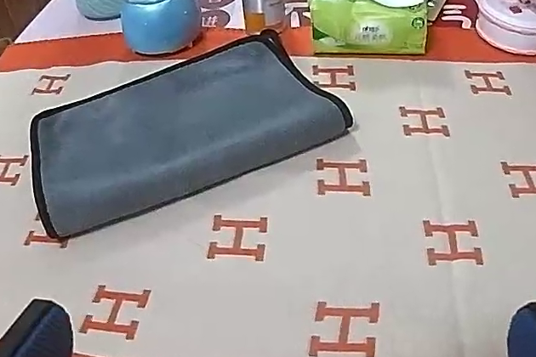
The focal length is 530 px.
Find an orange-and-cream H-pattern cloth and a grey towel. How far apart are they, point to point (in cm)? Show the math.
Orange-and-cream H-pattern cloth: at (304, 324), depth ≈ 36.2 cm
Grey towel: at (124, 151), depth ≈ 48.4 cm
Difference in the image plane ≈ 20.8 cm
Depth difference = 48.4 - 36.2 = 12.2 cm
Distance = √(difference in the image plane² + depth difference²) = √(20.8² + 12.2²) = 24.1 cm
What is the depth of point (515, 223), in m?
0.411
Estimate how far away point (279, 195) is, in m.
0.452
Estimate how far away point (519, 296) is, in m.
0.361
